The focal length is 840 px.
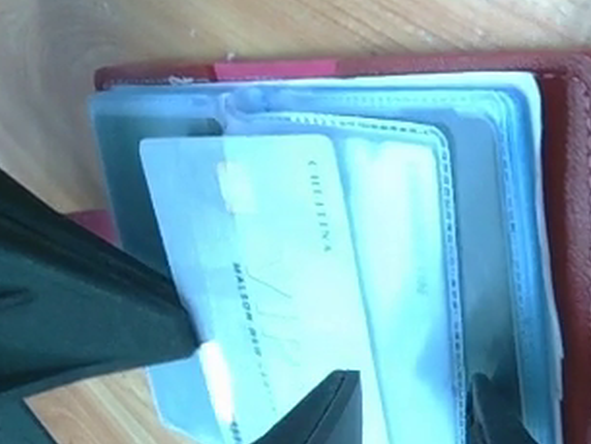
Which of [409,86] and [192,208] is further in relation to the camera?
[192,208]

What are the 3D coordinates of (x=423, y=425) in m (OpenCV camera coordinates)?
(0.025, 0.040, 0.159)

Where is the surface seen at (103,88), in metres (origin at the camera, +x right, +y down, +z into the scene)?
(-0.049, -0.035, 0.236)

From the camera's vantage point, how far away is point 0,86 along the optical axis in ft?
1.000

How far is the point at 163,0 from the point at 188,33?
0.012m

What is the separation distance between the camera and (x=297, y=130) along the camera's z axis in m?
0.161

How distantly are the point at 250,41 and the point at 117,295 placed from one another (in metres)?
0.063

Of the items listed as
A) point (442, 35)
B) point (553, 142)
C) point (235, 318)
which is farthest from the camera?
point (235, 318)

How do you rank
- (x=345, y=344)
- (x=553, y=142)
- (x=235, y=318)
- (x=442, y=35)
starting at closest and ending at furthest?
(x=553, y=142) < (x=442, y=35) < (x=345, y=344) < (x=235, y=318)

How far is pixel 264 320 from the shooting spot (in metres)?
0.183

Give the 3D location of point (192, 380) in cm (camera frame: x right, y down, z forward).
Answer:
(-2.5, 4.1, 21.6)

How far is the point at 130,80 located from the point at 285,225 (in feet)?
0.272

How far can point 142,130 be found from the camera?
0.201m

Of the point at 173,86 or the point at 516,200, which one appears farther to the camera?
the point at 173,86

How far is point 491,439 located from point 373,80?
7.2 centimetres

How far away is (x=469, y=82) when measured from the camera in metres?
0.132

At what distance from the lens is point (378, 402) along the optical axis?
16.6cm

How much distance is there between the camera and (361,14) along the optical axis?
0.530 feet

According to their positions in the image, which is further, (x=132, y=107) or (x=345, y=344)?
(x=132, y=107)

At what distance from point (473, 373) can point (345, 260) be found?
0.108 ft

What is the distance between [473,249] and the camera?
0.138 m

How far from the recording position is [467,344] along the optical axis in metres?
0.145

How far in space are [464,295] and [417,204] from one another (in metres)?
0.018
